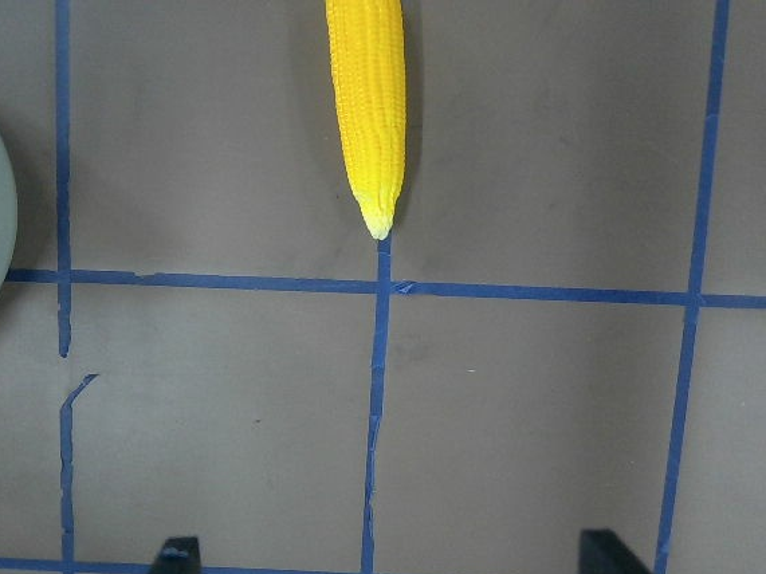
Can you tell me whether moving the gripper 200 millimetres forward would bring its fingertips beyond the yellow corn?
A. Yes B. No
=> B. No
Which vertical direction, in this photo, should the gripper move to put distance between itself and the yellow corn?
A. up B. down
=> B. down
